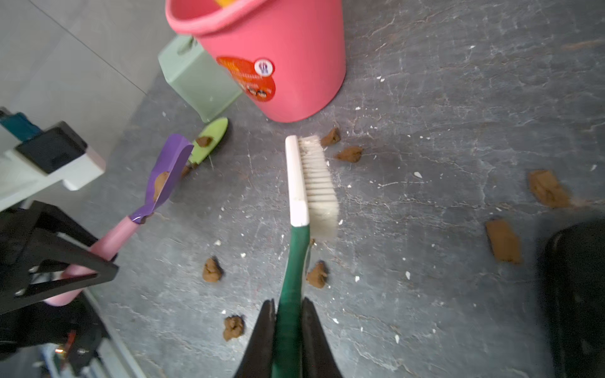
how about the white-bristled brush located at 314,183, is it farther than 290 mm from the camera no
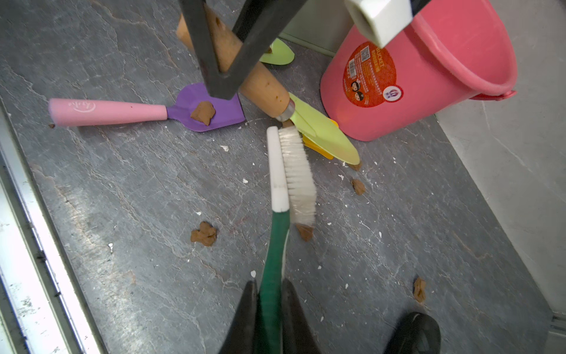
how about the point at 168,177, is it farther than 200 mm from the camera yes
